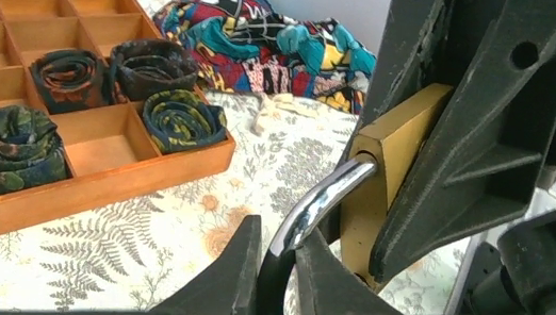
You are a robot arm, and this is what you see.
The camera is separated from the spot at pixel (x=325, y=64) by 645 mm.
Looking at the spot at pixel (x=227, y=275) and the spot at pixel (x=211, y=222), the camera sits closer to the spot at pixel (x=227, y=275).
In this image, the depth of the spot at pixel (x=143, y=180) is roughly 473 mm.
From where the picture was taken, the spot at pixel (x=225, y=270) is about 96 mm away.
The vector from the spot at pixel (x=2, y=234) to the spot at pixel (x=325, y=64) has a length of 439 mm.
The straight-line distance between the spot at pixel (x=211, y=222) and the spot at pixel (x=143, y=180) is 84 mm.
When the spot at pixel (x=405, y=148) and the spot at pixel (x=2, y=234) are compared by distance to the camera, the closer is the spot at pixel (x=405, y=148).
